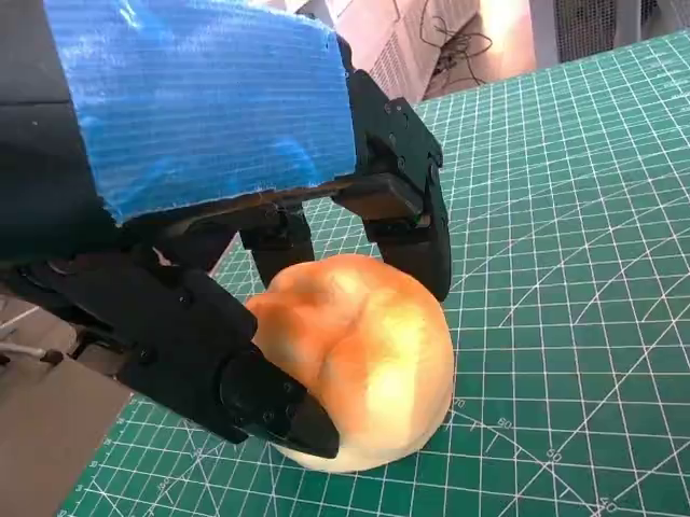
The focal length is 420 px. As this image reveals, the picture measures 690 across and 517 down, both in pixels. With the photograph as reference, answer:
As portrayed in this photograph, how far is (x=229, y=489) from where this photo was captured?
0.15 meters

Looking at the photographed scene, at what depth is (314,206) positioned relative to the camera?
0.28 m

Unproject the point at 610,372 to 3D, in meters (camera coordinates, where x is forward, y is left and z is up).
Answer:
(0.129, -0.082, -0.034)

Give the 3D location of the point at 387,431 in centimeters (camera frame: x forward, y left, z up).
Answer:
(11.2, -1.2, -4.5)

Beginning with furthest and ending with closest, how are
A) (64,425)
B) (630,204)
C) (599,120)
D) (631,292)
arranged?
(64,425)
(599,120)
(630,204)
(631,292)

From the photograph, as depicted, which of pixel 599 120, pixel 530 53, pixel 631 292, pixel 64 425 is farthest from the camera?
pixel 530 53

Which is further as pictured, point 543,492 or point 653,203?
point 653,203

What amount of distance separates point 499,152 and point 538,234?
0.256 feet

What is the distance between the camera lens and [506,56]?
2.05m

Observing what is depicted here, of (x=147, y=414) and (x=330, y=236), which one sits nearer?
(x=147, y=414)

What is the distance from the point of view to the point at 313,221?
10.33 inches

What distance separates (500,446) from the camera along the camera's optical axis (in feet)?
0.41

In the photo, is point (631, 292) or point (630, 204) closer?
point (631, 292)

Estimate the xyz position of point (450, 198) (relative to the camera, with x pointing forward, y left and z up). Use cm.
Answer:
(22.7, -5.7, 3.3)

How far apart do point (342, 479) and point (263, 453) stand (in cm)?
3.4

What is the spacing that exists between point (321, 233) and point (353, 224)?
0.064 feet

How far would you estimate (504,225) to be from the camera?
196mm

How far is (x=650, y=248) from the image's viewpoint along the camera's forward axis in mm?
157

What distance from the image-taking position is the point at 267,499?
0.14 m

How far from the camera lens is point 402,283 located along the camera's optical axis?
0.12m

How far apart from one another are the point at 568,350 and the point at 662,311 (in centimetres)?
3.2
